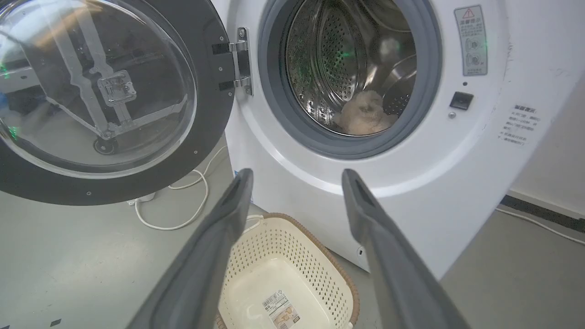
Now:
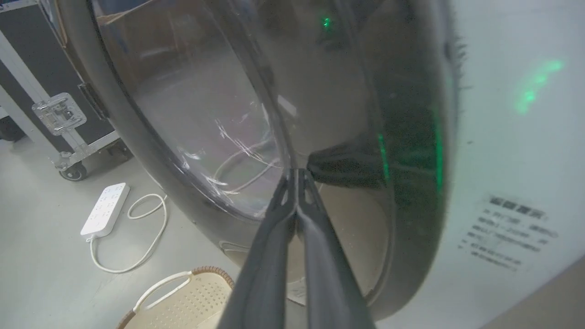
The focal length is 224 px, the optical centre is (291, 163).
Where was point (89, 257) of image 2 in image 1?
[134, 217]
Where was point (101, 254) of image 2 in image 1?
[146, 215]
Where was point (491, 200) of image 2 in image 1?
[515, 107]
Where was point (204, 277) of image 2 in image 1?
[270, 222]
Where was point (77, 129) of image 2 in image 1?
[126, 104]
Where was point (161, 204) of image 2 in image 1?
[200, 179]
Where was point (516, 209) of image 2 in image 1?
[524, 109]
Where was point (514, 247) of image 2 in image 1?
[523, 130]
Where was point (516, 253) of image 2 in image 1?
[524, 133]
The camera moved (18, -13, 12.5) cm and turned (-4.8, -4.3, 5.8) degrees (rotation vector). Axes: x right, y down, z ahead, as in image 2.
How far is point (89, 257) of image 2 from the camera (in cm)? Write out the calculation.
Match in image 1: (134, 217)
Lens distortion: too large to triangulate
Estimated depth ≈ 68.2 cm
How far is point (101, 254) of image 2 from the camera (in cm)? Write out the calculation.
Match in image 1: (146, 215)
Lens distortion: too large to triangulate
Estimated depth ≈ 68.5 cm
